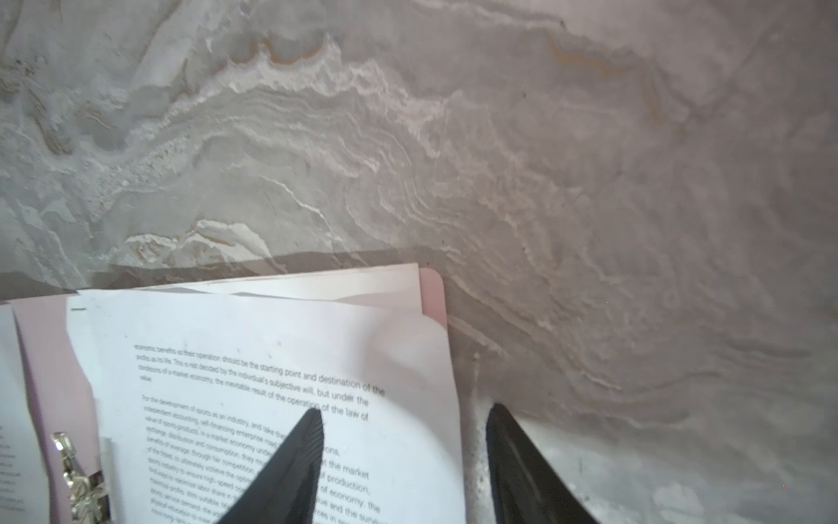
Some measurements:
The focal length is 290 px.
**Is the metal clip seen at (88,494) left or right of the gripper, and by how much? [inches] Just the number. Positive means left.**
7.1

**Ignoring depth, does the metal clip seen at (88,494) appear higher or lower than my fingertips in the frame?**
lower

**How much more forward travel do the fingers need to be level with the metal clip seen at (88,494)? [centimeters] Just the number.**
3.5

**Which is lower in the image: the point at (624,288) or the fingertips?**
the fingertips

